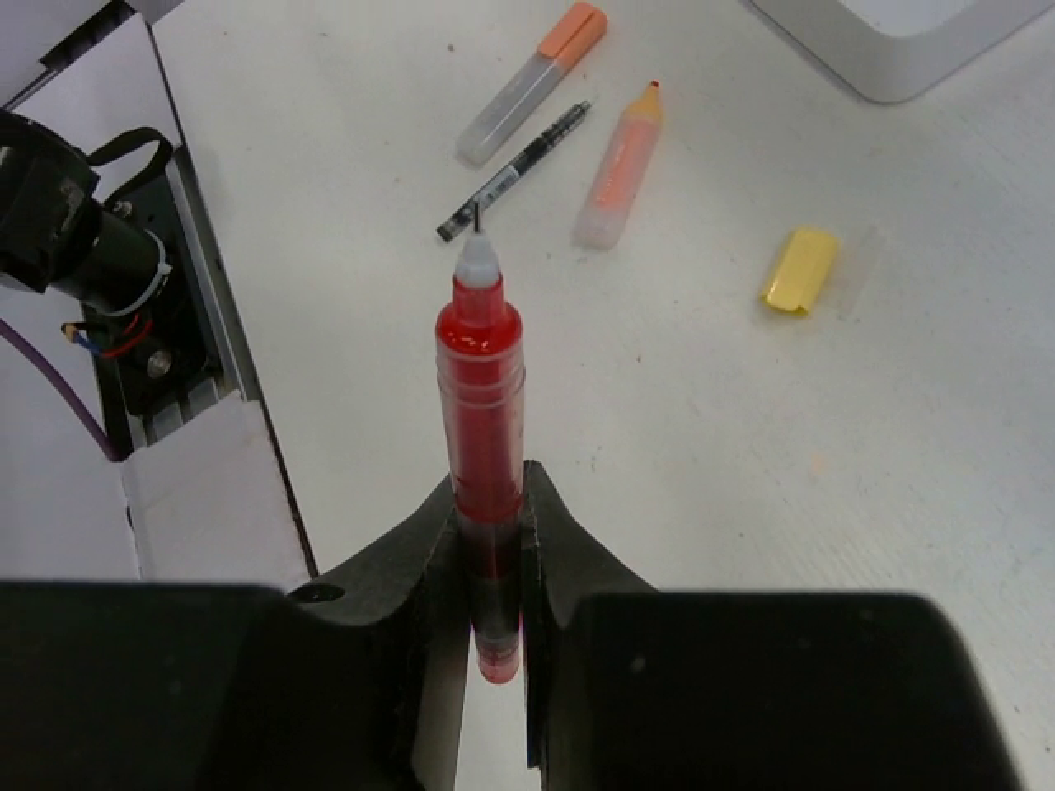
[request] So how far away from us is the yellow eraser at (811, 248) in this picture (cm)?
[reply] 29.3cm
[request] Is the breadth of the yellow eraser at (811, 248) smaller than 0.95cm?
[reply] no
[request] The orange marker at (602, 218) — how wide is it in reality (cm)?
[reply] 2.2cm
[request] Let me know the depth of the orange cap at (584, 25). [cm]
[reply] 38.0cm
